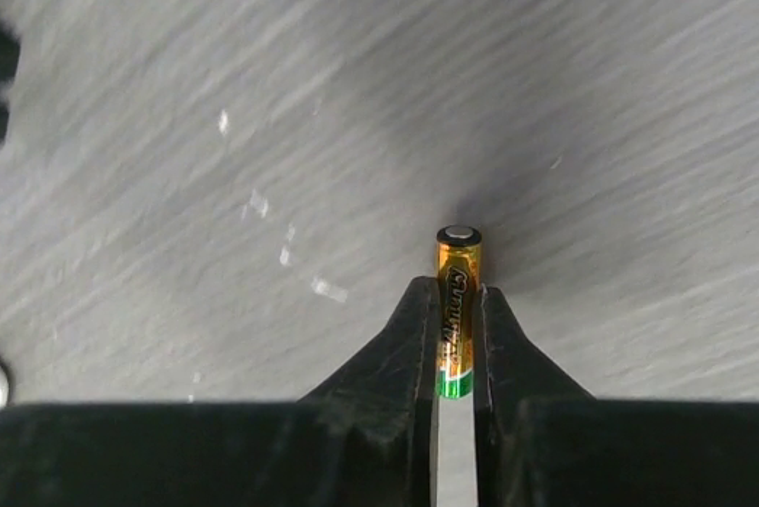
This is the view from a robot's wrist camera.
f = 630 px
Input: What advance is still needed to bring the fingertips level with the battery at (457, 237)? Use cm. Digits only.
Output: 0.7
